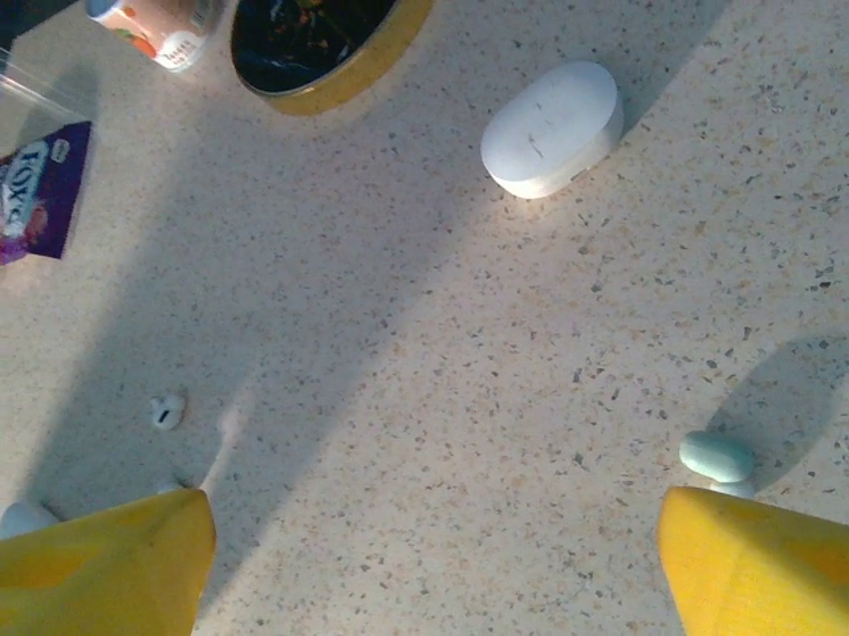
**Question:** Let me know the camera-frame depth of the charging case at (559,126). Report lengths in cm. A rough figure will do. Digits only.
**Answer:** 20

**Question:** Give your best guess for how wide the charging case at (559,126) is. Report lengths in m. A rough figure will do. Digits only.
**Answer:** 0.06

